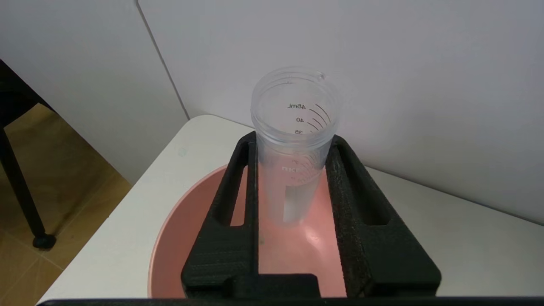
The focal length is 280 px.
Check whether the surface at (437,157) lies at a greater depth than the pink bowl at pixel (187,229).
=> yes
Okay, the surface at (355,78) versus the surface at (429,237): which one's closer to the camera? Use a full sentence.
=> Comparing how far the surface at (355,78) and the surface at (429,237) are from the camera, the nearer is the surface at (355,78).
distance camera the surface at (213,15)
Use a full sentence.
=> The surface at (213,15) has a depth from the camera of 21.7 cm.
